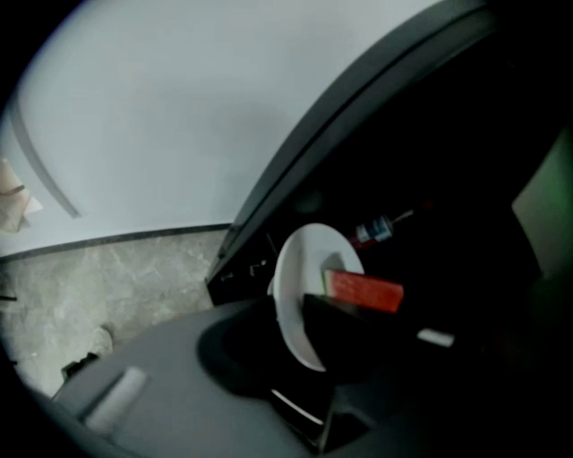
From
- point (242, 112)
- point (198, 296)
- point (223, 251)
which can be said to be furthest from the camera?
point (198, 296)

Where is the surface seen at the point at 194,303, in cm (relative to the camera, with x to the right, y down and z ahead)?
(-44.8, 36.0, 52.6)

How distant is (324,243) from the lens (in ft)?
0.49

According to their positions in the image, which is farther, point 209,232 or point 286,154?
point 209,232

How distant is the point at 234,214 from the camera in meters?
0.67

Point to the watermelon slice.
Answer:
[363, 291]

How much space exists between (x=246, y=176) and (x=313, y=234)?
421 mm

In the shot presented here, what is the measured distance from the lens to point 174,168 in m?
0.30

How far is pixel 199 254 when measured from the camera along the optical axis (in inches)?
25.24

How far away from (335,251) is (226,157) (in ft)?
1.30

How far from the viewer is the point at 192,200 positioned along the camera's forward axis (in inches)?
17.87

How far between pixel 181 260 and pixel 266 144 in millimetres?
662

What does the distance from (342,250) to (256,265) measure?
0.23 meters

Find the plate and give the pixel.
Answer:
[303, 287]

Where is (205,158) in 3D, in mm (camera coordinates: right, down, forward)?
(-237, -204, 328)

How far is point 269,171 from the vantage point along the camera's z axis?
95mm

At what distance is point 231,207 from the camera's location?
0.61m

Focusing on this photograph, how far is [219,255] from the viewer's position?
208mm
